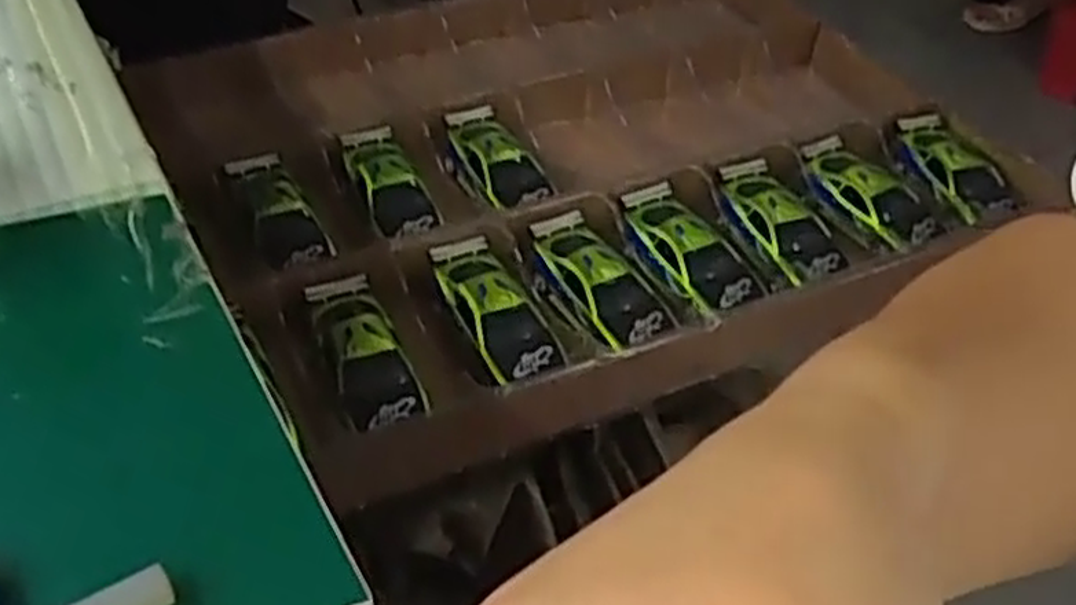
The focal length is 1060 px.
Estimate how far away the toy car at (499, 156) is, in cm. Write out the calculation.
Edge pixels: (456, 111), (521, 205)
True size ≈ 8.6 cm
Apparent size = sqrt((521 - 456)^2 + (205 - 111)^2) = 114 px
Depth = focal length * true size / apparent size = 1060 * 8.6 / 114 = 80.0 cm
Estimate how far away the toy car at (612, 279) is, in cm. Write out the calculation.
Edge pixels: (534, 222), (649, 341)
True size ≈ 11.0 cm
Apparent size = sqrt((649 - 534)^2 + (341 - 222)^2) = 165 px
Depth = focal length * true size / apparent size = 1060 * 11.0 / 165 = 70.7 cm
